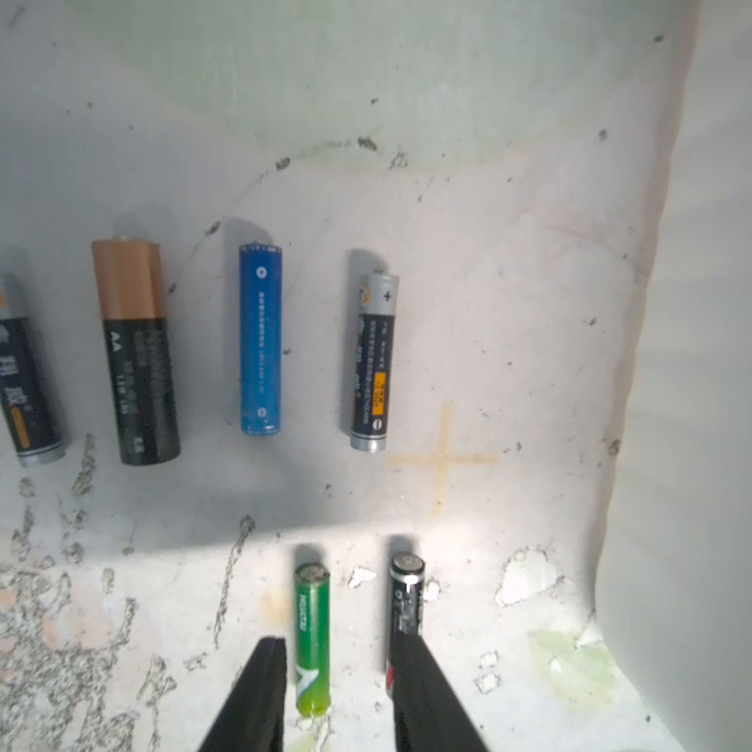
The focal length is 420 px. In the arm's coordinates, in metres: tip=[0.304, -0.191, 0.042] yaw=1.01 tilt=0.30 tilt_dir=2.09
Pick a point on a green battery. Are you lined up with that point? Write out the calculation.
Green battery: pixel (312, 578)
Spot straight below the gripper: (328, 555)
Error right in the image ~ -0.004 m
Error up in the image ~ -0.003 m
Image right, in the arm's axes = (cos(yaw), sin(yaw)) = (cos(1.01), sin(1.01)) = (0.532, 0.847)
Image up, in the arm's axes = (-sin(yaw), cos(yaw)) = (-0.847, 0.532)
Move = error right * image right + error up * image up = -0.004 * (0.532, 0.847) + (-0.003) * (-0.847, 0.532) = (0.000, -0.005) m
Target = tip + move = (0.304, -0.191) + (0.000, -0.005) = (0.304, -0.196) m
Distance to move = sqrt(0.000**2 + (-0.005)**2) = 0.005 m
Lined up (within 0.02 m)? 0.005 < 0.02, so yes
